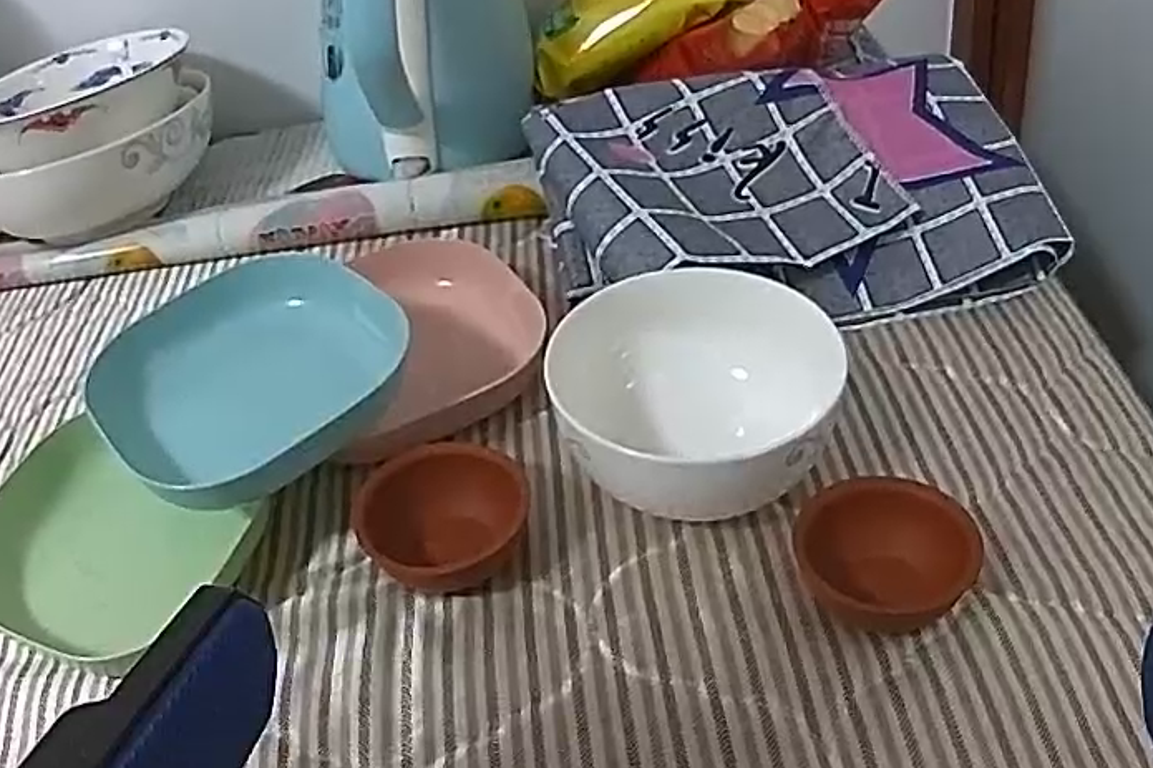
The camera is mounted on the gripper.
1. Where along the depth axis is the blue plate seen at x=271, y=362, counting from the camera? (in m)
0.441
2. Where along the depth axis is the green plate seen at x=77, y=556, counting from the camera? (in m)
0.388
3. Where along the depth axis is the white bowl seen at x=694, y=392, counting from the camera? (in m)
0.456
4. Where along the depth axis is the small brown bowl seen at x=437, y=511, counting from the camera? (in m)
0.410
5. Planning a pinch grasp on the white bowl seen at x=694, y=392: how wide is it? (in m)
0.119
